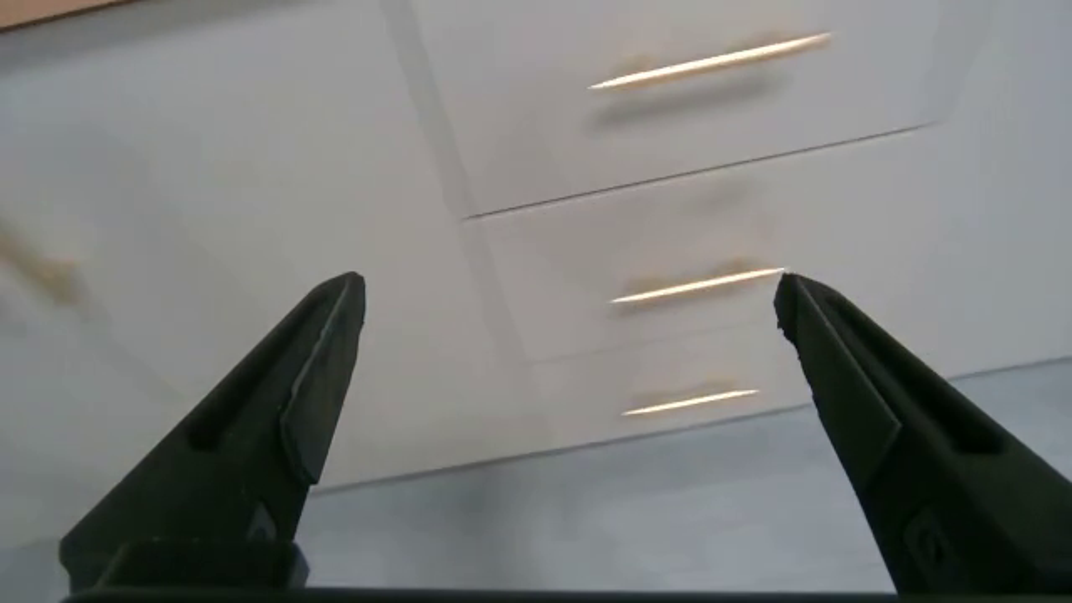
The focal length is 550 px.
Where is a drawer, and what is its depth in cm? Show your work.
Pixel: (556, 139)
Edges: (444, 106), (930, 106)
Span in pixels = 930 - 444 = 486 px
Real span ≈ 37.8 cm
Distance = focal length * real span / span in pixels = 550 * 37.8 / 486 = 42.8 cm
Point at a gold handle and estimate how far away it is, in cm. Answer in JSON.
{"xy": [773, 51], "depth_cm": 37.8}
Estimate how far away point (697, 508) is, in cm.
81.8
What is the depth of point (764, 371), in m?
0.684
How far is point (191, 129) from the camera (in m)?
0.380
